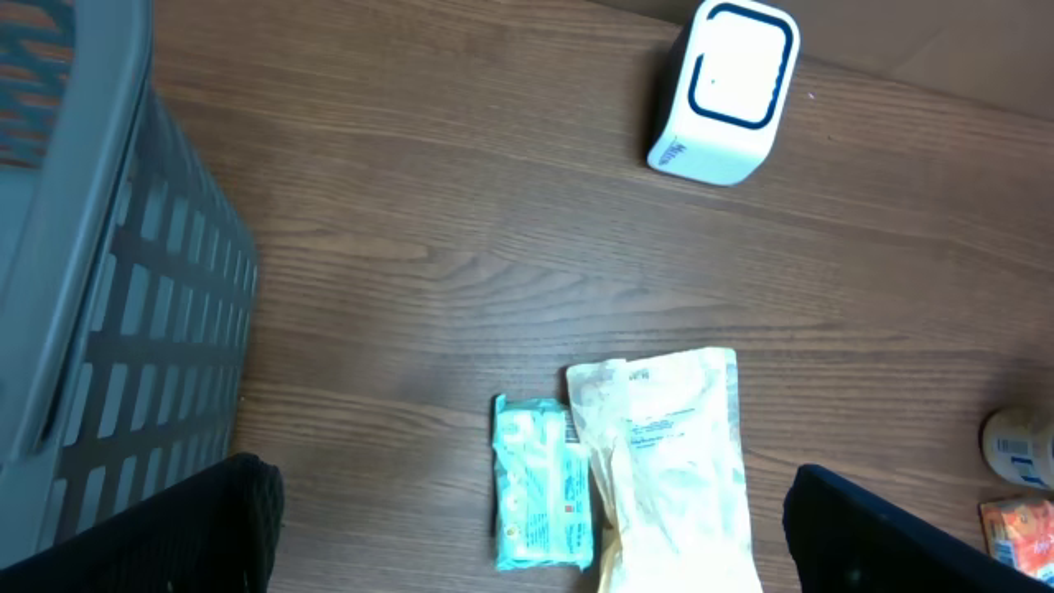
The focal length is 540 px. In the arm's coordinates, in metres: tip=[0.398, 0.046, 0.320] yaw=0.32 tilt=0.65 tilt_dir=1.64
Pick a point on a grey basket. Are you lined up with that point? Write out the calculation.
Grey basket: pixel (114, 313)
Spot straight below the gripper: (448, 410)
Gap right in the image: about -0.122 m
Gap up in the image: about 0.041 m
Image right, in the arm's axes = (cos(yaw), sin(yaw)) = (cos(0.32), sin(0.32)) = (0.949, 0.315)
Image up, in the arm's axes = (-sin(yaw), cos(yaw)) = (-0.315, 0.949)
Move = gap right * image right + gap up * image up = -0.122 * (0.949, 0.315) + 0.041 * (-0.315, 0.949) = (-0.129, 0.000) m
Target = tip + move = (0.398, 0.046) + (-0.129, 0.000) = (0.269, 0.046) m
Distance to move = sqrt((-0.129)^2 + 0.000^2) = 0.129 m
Lined up (within 0.02 m)? 0.129 >= 0.02, so no
